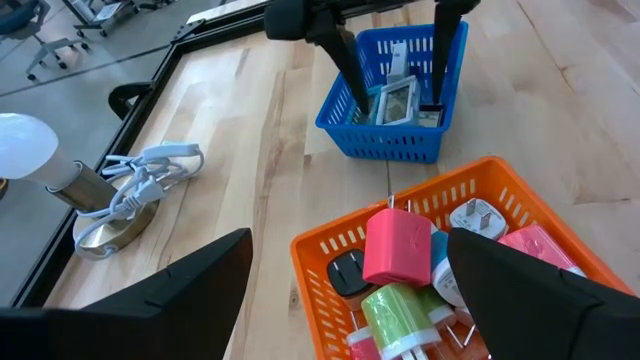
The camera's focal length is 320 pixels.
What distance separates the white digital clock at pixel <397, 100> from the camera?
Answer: 29.4 cm
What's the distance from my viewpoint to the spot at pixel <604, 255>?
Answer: 20.7 cm
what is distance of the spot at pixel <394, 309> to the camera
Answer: 16.7 cm
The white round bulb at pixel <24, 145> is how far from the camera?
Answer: 27.3 cm
